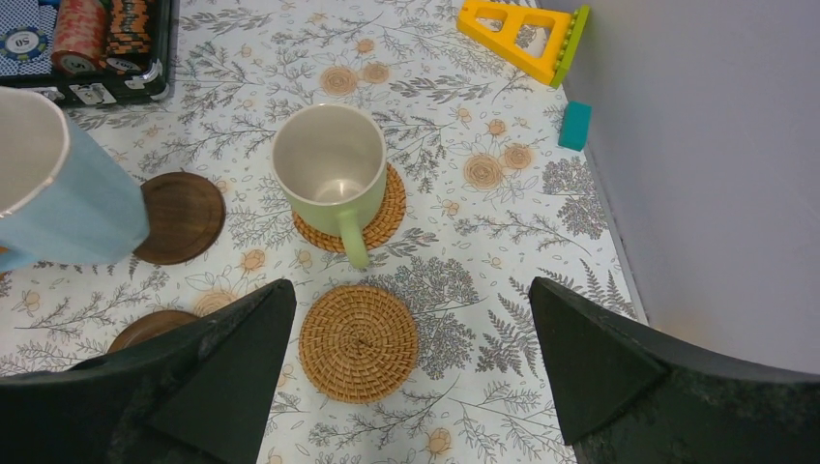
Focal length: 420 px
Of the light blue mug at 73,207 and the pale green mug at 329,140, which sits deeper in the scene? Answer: the pale green mug
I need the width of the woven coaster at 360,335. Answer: 9.8 cm
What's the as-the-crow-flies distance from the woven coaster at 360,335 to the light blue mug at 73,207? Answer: 21.4 cm
